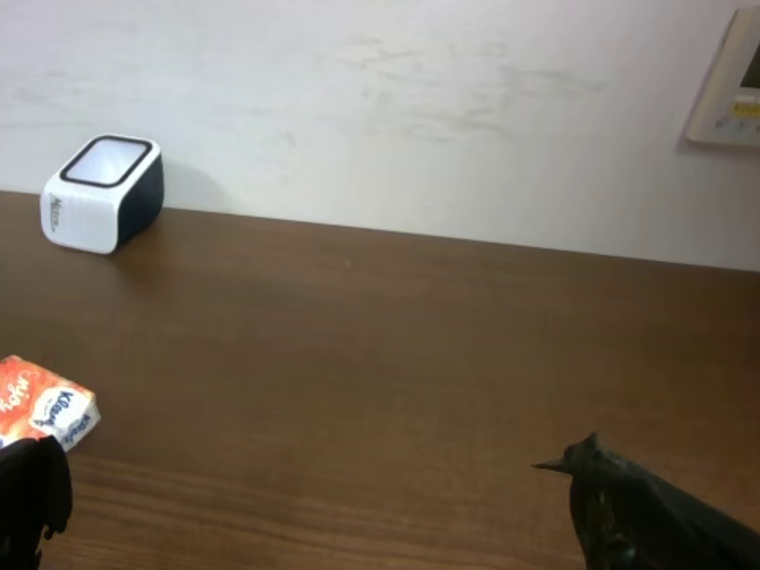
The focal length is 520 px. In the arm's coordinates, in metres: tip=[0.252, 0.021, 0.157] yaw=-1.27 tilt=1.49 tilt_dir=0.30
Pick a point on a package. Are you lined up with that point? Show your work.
Package: pixel (19, 402)
Going straight down, the gripper lands: below the picture
Error right in the picture ≈ -0.160 m
Error up in the picture ≈ 0.159 m
Picture right, in the arm's axes = (cos(yaw), sin(yaw)) = (cos(-1.27), sin(-1.27)) = (0.296, -0.955)
Picture up, in the arm's axes = (-sin(yaw), cos(yaw)) = (0.955, 0.296)
Move = error right × picture right + error up × picture up = -0.160 × (0.296, -0.955) + 0.159 × (0.955, 0.296) = (0.104, 0.200) m
New position = tip + move = (0.252, 0.021) + (0.104, 0.200) = (0.356, 0.221) m
Length of the move = √(0.104² + 0.200²) = 0.225 m
Lined up (within 0.02 m)? 0.225 ≥ 0.02, so no
